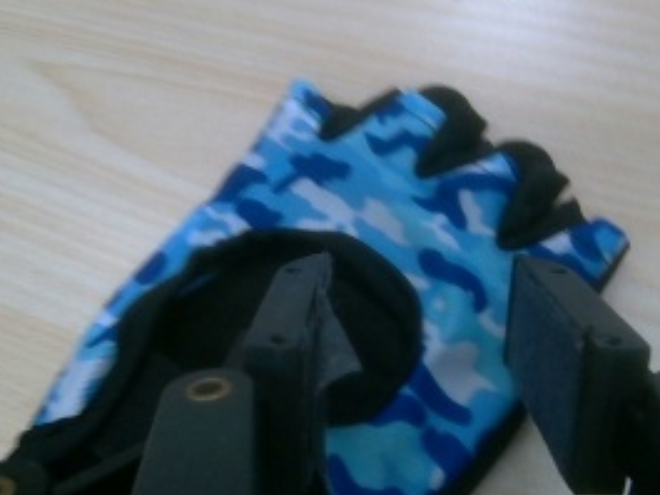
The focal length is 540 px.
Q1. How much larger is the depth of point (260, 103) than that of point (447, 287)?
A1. roughly 45 mm

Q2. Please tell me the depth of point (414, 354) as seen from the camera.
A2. roughly 105 mm

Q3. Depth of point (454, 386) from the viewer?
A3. roughly 101 mm

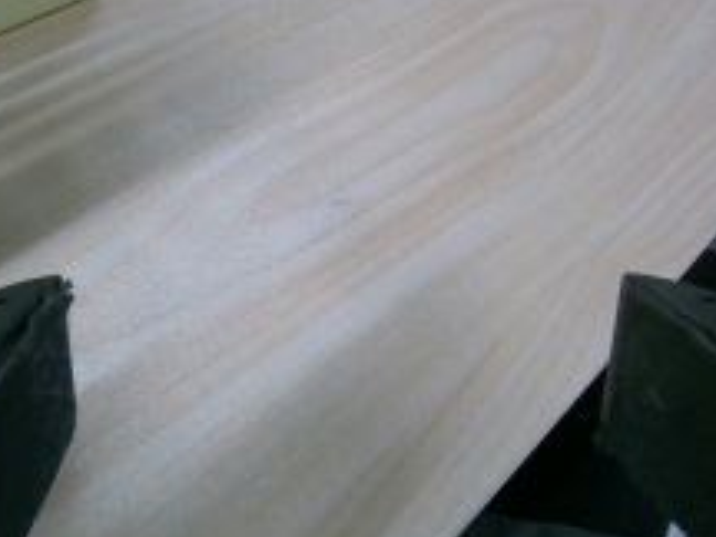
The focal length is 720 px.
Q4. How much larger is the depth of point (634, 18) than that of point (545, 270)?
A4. roughly 57 mm

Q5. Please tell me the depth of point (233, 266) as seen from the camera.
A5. roughly 131 mm

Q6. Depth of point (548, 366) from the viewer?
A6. roughly 144 mm

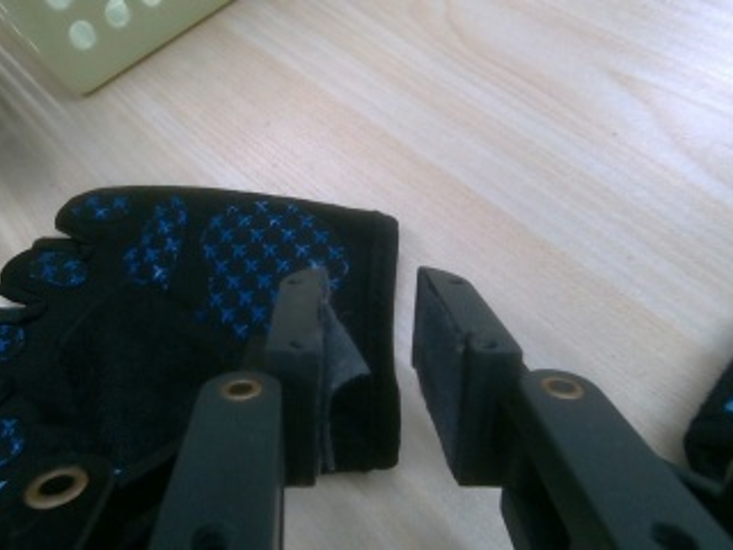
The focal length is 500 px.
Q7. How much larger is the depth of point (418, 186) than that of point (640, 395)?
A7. roughly 32 mm

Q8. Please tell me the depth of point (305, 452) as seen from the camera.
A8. roughly 73 mm

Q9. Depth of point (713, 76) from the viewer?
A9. roughly 172 mm

